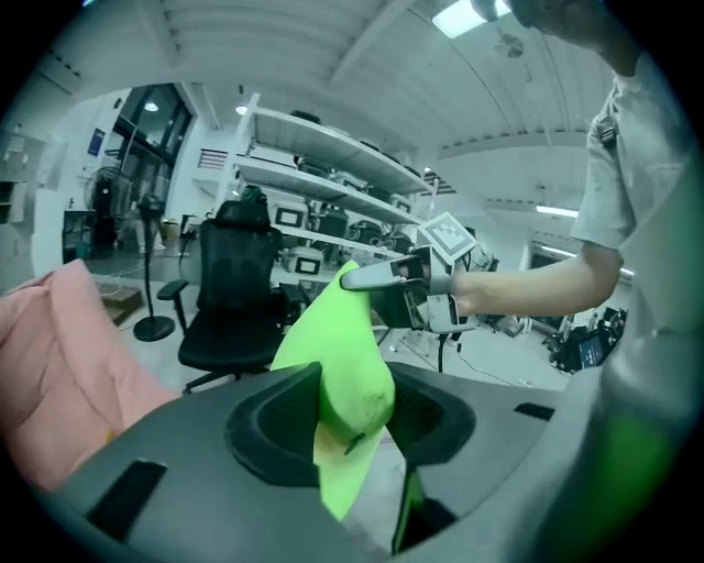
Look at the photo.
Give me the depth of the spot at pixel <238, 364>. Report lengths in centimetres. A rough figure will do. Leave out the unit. 59
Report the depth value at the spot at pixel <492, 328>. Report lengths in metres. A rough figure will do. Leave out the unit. 3.13
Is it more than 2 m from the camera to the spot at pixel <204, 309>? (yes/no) No
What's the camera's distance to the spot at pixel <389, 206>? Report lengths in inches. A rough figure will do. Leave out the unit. 56
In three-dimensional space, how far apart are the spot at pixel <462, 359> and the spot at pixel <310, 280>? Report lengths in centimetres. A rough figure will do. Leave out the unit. 210
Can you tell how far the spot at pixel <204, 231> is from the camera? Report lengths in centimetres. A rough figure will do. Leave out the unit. 78
